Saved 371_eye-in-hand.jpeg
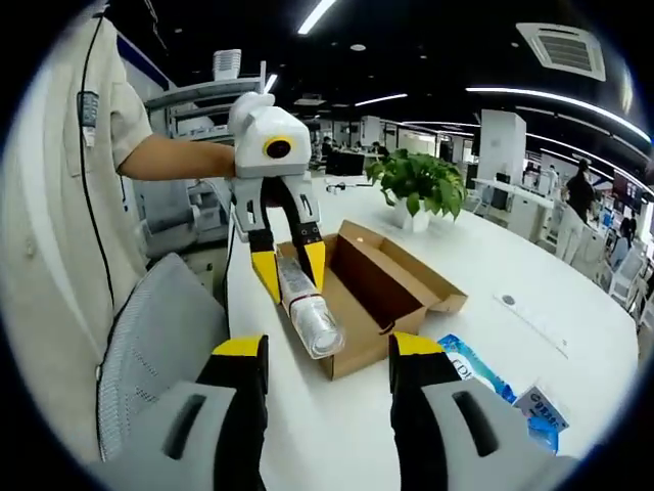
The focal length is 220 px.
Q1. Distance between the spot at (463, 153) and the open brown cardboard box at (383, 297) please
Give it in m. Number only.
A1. 6.333

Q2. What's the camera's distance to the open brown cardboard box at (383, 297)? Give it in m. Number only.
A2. 0.370

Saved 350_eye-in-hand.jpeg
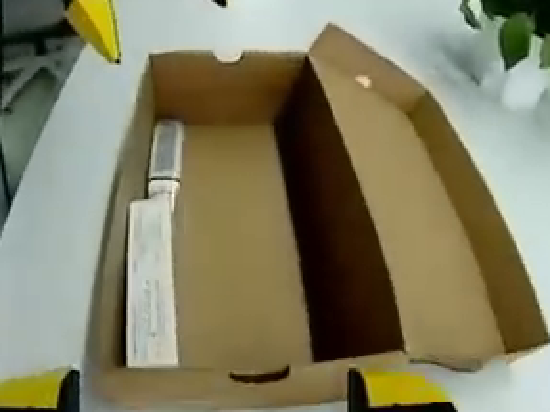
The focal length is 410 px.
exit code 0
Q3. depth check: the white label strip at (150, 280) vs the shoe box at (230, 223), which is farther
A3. shoe box

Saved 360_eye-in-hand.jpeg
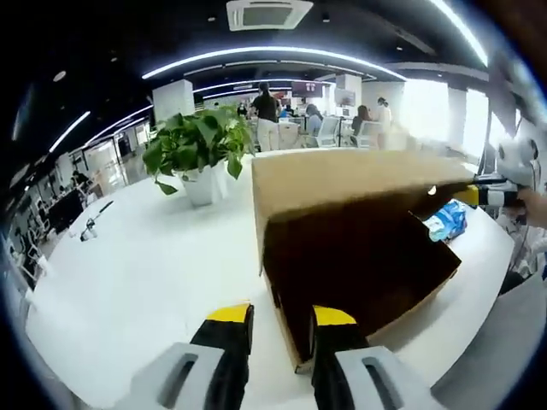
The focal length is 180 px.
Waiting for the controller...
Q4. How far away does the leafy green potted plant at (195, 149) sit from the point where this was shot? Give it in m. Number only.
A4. 0.371

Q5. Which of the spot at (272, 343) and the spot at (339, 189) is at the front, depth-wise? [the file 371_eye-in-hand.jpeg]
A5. spot at (272, 343)

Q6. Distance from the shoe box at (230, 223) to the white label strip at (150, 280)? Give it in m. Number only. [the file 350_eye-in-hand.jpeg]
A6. 0.120

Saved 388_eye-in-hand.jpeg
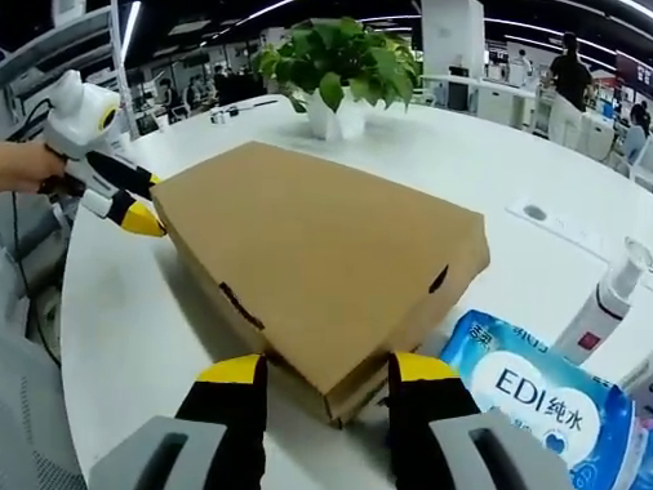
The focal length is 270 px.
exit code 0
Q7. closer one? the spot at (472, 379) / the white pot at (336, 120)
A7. spot at (472, 379)

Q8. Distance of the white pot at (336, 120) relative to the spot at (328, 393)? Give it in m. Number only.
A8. 0.576

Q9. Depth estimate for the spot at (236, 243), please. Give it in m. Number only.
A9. 0.163

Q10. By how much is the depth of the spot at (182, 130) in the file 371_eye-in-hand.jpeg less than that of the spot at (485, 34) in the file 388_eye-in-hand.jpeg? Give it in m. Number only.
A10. 0.804

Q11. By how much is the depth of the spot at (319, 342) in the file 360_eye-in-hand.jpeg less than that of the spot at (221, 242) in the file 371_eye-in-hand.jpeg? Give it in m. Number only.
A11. 2.267

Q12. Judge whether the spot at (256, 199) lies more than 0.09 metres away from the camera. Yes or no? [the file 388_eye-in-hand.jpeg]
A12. yes

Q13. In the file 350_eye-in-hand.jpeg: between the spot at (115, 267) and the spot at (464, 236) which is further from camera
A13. spot at (464, 236)

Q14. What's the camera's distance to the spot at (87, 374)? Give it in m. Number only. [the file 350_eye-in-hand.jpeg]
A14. 0.238

